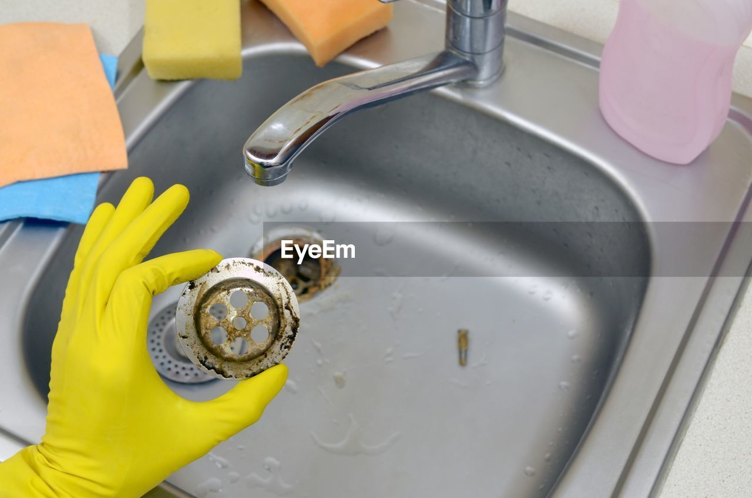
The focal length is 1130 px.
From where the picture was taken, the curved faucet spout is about 69.8 cm away.
